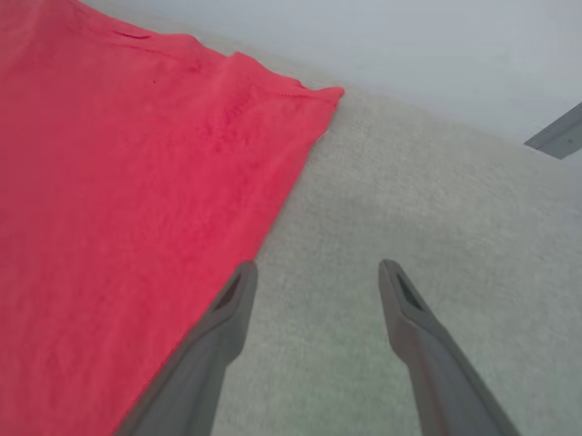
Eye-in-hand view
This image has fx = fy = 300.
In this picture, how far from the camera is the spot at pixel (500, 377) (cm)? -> around 19.4 cm
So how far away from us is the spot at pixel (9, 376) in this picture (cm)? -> around 19.5 cm
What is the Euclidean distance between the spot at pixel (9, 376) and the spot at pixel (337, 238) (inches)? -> around 9.2 in
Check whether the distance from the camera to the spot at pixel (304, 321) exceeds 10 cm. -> yes
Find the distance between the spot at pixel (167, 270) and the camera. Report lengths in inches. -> around 8.6 in
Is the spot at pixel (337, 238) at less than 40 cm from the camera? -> yes
